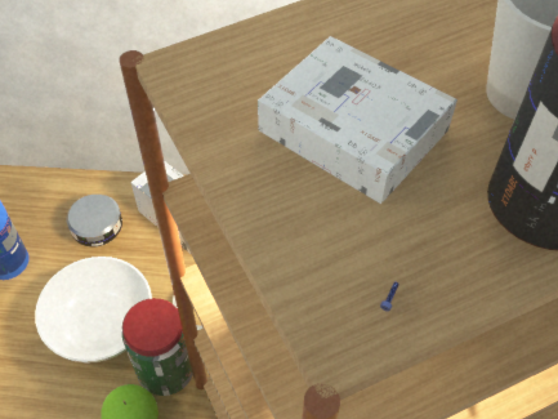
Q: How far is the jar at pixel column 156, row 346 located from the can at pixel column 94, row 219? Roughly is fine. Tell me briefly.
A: Somewhere around 31 cm.
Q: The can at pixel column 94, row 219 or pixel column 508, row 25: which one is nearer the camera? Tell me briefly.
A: Pretty sure it's pixel column 508, row 25.
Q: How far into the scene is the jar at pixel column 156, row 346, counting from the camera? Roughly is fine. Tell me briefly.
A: The camera is 84 cm from the jar at pixel column 156, row 346.
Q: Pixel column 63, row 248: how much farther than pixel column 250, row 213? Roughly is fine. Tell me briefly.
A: Just about 68 cm.
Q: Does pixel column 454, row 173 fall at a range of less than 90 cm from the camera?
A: yes
